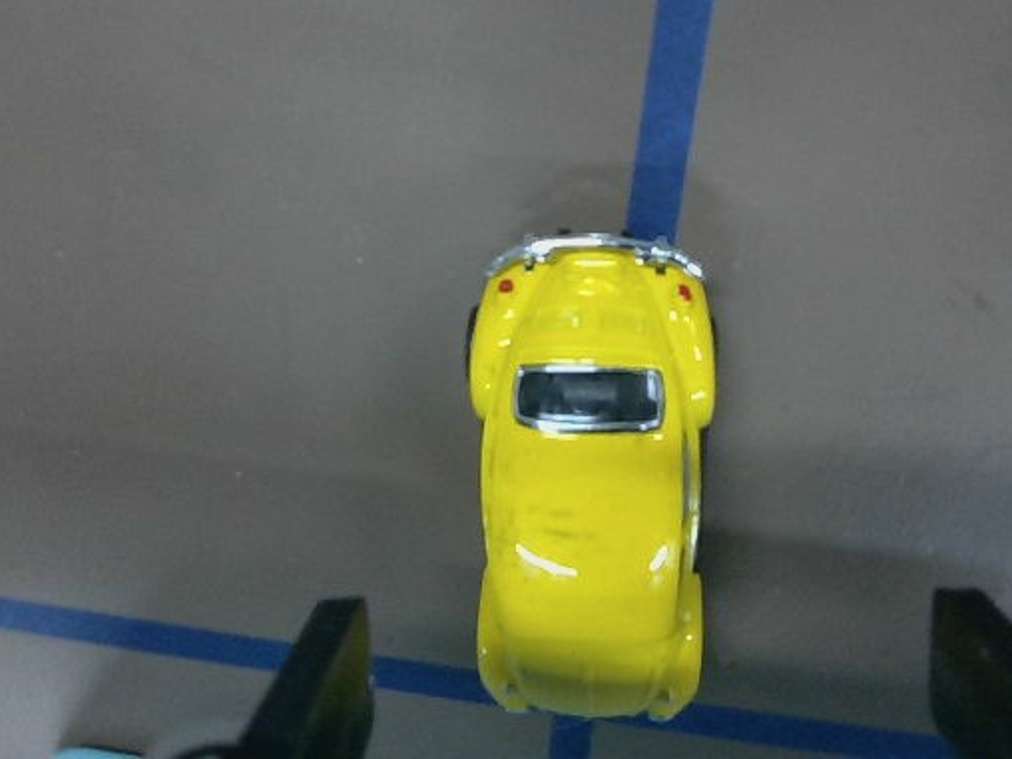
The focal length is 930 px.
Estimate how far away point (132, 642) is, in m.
0.23
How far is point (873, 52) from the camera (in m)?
0.17
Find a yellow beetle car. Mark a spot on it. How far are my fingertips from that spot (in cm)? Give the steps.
Where the fingertips would meet: pixel (643, 614), depth ~ 16.0 cm
Yellow beetle car: pixel (592, 329), depth ~ 16.5 cm
Forward = object depth - fingertip depth = 16.5 - 16.0 = 0.5 cm
Right of the fingertips ~ -0.9 cm
Down from the fingertips ~ -4.9 cm
Straight-line distance = sqrt(forward**2 + right**2 + down**2) = sqrt(0.5**2 + (-0.9)**2 + (-4.9)**2) = 5.0 cm
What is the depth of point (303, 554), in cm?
21.5
